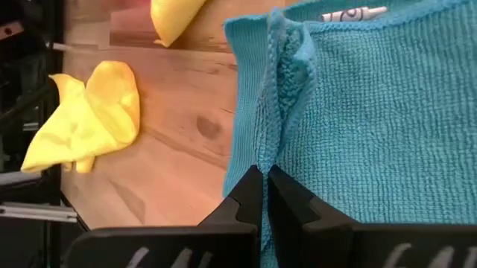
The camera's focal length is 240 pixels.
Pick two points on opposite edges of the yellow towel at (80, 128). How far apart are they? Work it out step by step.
True span ≈ 15.1 cm
Edges: (80, 81), (80, 172)
Apparent span = 172 - 81 = 91 px
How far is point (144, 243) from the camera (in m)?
0.04
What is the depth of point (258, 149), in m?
0.12
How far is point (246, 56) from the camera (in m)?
0.16
